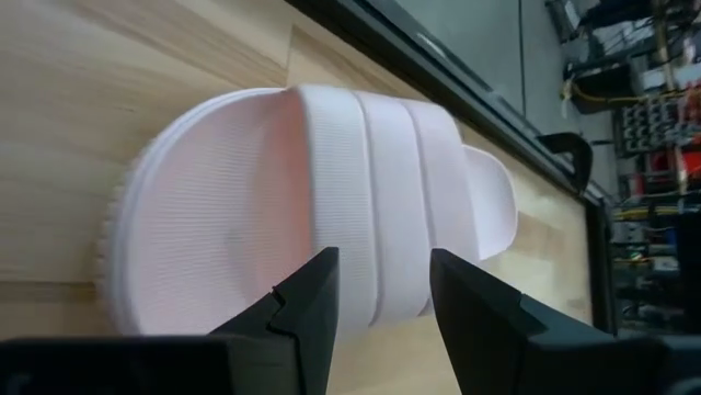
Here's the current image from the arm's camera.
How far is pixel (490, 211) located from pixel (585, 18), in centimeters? 438.8 centimeters
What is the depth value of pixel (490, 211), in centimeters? 24.2 centimeters
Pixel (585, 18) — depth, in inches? 139.0 inches
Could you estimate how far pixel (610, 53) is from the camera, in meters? 3.606 meters
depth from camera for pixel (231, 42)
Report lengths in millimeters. 153 millimeters
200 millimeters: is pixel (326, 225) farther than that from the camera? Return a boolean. false
